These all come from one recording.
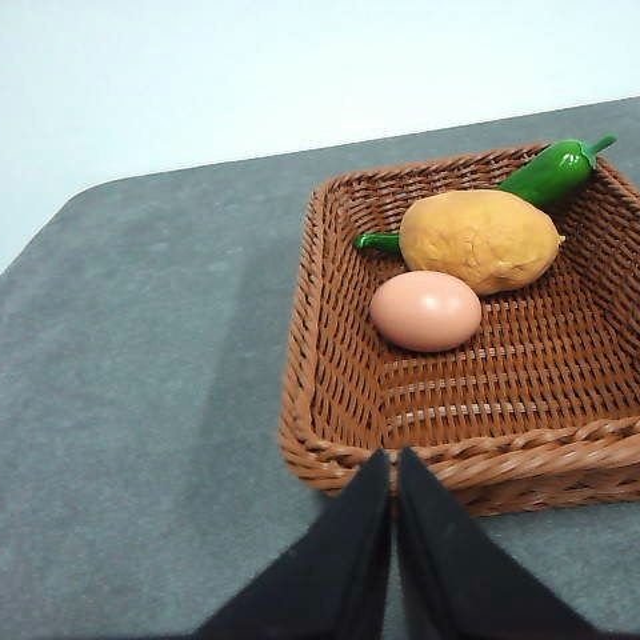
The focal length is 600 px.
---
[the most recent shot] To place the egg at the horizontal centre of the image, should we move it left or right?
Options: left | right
left
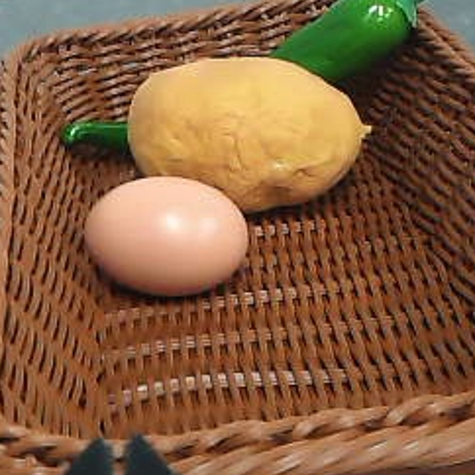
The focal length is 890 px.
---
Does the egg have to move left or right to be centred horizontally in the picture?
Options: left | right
right
